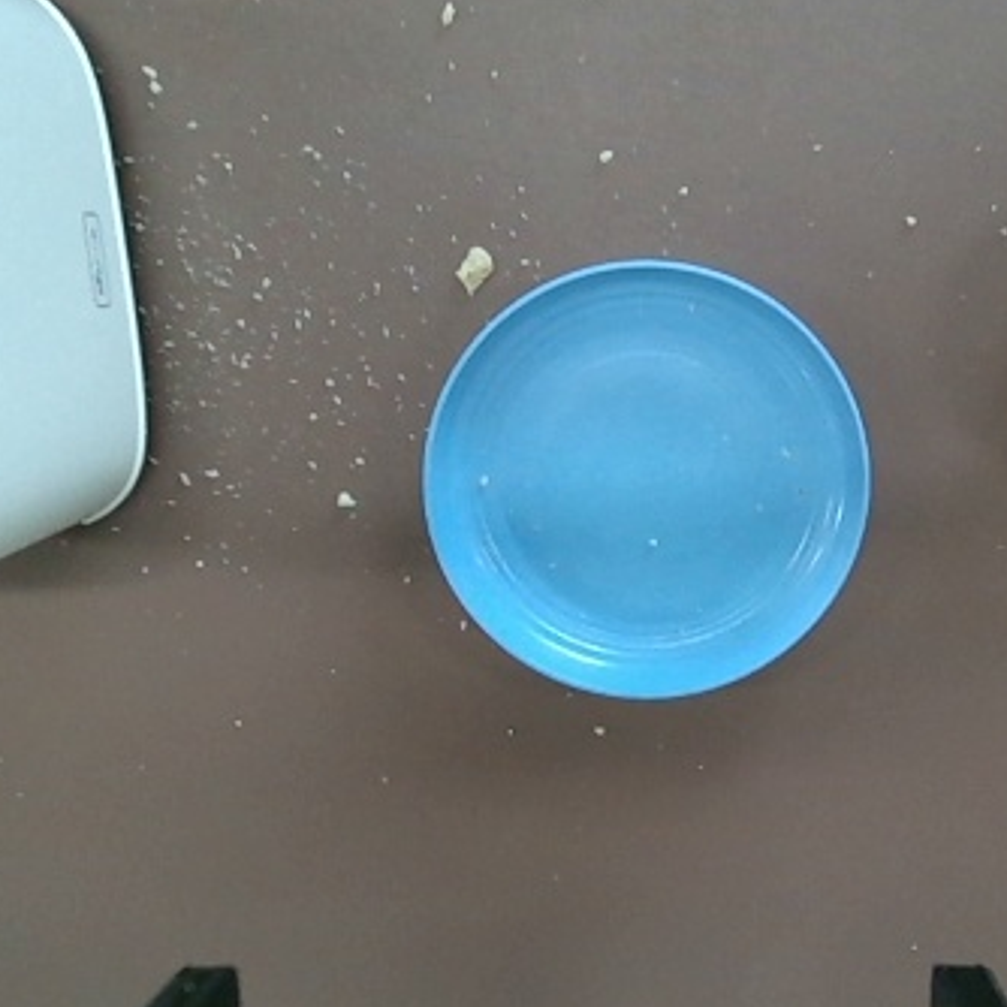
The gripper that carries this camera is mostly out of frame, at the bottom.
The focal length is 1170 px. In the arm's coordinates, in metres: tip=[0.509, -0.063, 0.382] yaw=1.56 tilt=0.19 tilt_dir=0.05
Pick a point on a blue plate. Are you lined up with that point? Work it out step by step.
Blue plate: at (649, 444)
Spot straight below the gripper: (631, 453)
Error right in the picture: about 0.008 m
Error up in the picture: about 0.004 m
Picture right, in the arm's axes = (cos(yaw), sin(yaw)) = (cos(1.56), sin(1.56)) = (0.011, 1.000)
Picture up, in the arm's axes = (-sin(yaw), cos(yaw)) = (-1.000, 0.011)
Move = error right * picture right + error up * picture up = 0.008 * (0.011, 1.000) + 0.004 * (-1.000, 0.011) = (-0.004, 0.008) m
Goal = tip + move = (0.509, -0.063) + (-0.004, 0.008) = (0.505, -0.055) m
Length of the move = sqrt((-0.004)^2 + 0.008^2) = 0.009 m
Lined up (within 0.02 m)? 0.009 < 0.02, so yes
